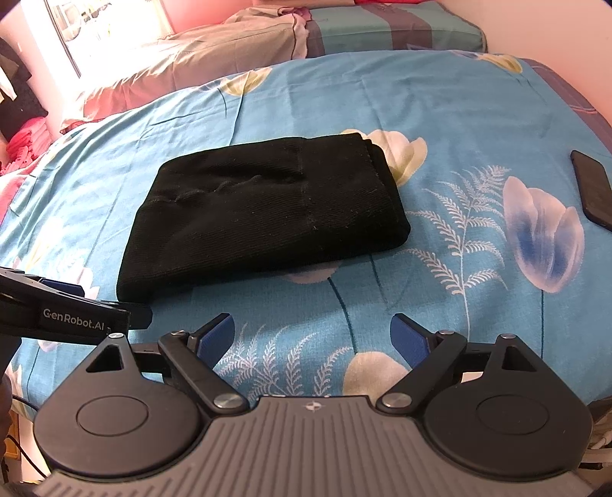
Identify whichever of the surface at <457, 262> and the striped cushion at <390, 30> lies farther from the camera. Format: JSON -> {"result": "striped cushion at <390, 30>"}
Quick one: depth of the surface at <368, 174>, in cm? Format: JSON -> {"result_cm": 21.9}
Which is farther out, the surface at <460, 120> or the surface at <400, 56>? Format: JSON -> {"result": "surface at <400, 56>"}
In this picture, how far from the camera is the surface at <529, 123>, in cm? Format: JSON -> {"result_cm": 30.3}
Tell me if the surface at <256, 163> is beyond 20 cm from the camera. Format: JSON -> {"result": true}
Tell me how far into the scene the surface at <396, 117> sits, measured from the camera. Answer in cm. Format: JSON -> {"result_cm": 33.8}
